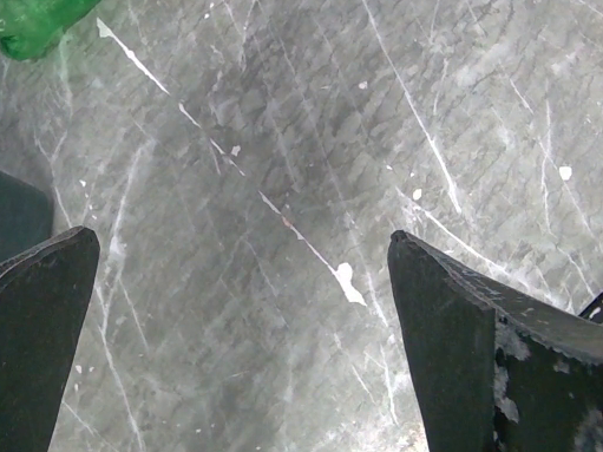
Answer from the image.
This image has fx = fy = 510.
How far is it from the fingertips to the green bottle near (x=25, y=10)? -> Roughly 33.9 centimetres
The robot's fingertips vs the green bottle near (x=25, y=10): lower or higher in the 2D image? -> Lower
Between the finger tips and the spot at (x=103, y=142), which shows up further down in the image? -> The finger tips
